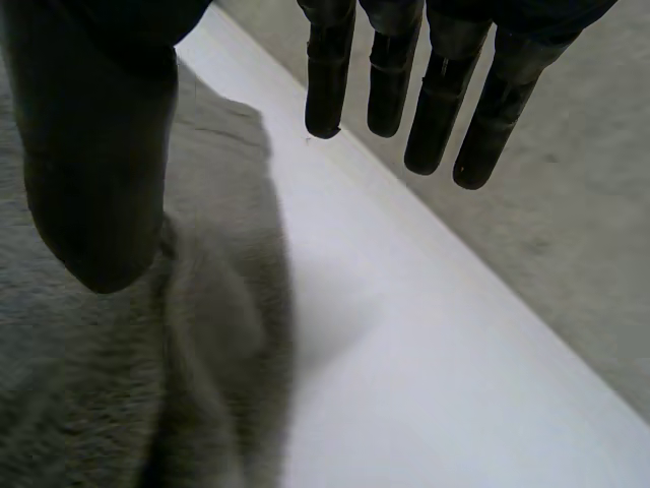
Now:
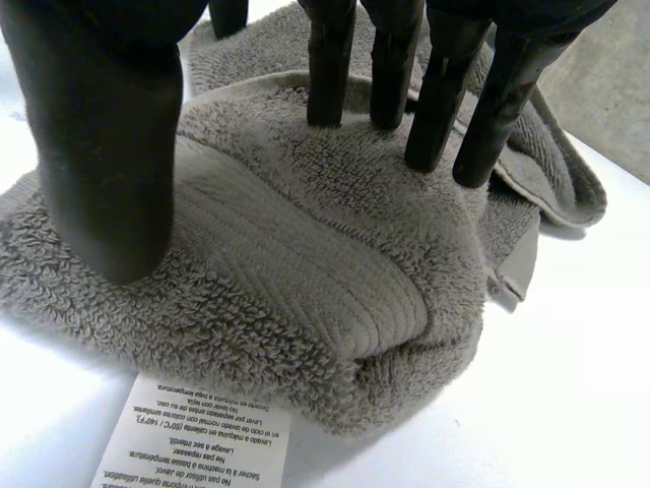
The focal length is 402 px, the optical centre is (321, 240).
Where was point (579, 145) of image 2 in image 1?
[449, 238]
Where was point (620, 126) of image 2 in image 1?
[487, 224]
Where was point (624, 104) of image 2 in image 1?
[491, 202]
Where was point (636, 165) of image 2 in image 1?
[499, 265]
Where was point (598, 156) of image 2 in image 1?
[466, 250]
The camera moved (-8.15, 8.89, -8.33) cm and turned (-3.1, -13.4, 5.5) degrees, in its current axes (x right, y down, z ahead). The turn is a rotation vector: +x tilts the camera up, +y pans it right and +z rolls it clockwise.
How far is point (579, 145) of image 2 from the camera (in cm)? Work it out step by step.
Same point in image 1: (449, 238)
Lens distortion: small
Corrected for the turn = (449, 238) rotated by (3.1, 13.4, -5.5) degrees = (562, 196)
Parallax in y = 196 - 145 = 51 px
Pixels from centre = 196 - 240 = -44 px
Depth = (focal length * move down - pixels from centre * move ahead) / parallax = (402 * 8.89 - (-44) * (-8.33)) / 51 = (3573.78 - 366.52) / 51 = 3207.26 / 51 = 62.9 cm
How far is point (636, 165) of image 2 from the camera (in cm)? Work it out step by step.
Same point in image 1: (499, 265)
Lens distortion: small
Corrected for the turn = (499, 265) rotated by (3.1, 13.4, -5.5) degrees = (628, 221)
Parallax in y = 221 - 165 = 56 px
Pixels from centre = 221 - 240 = -19 px
Depth = (focal length * move down - pixels from centre * move ahead) / parallax = (402 * 8.89 - (-19) * (-8.33)) / 56 = (3573.78 - 158.27) / 56 = 3415.51 / 56 = 61.0 cm
